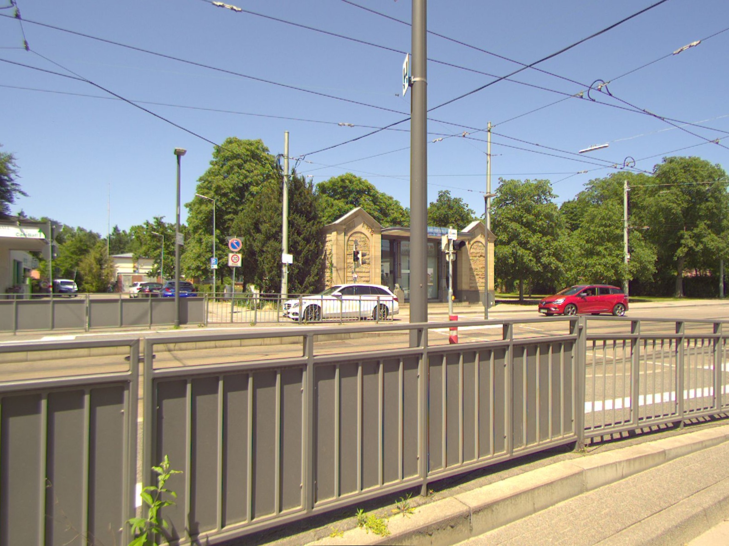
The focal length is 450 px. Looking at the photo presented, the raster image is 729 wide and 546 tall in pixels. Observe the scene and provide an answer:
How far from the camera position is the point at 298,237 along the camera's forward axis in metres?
23.7

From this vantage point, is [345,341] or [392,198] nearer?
[345,341]

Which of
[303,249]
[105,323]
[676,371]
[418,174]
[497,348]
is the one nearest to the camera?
[418,174]

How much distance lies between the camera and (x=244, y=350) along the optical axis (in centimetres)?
961

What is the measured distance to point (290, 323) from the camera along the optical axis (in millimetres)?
12907

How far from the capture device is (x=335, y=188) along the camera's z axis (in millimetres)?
45351

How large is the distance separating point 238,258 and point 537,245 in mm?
20748

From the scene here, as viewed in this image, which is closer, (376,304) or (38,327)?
(38,327)

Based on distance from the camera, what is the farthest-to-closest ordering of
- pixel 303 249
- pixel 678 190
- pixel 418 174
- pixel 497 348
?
1. pixel 678 190
2. pixel 303 249
3. pixel 497 348
4. pixel 418 174

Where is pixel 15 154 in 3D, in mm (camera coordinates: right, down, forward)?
(-21441, -6982, 27602)

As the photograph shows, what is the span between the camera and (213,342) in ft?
33.2

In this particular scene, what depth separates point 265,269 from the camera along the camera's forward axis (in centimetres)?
2310

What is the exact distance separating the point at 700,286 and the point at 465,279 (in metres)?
36.8

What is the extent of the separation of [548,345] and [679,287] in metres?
51.6

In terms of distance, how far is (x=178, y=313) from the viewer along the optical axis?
12.3 metres

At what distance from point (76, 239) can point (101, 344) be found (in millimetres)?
66272

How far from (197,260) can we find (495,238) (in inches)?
920

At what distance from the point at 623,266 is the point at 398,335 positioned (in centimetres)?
3461

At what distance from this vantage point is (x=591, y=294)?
822 inches

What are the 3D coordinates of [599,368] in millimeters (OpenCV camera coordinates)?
(4009, 1563, 7643)

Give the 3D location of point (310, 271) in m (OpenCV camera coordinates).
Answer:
(-2.88, -0.09, 24.08)

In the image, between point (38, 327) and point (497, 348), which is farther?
point (38, 327)

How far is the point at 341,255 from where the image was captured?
24235mm
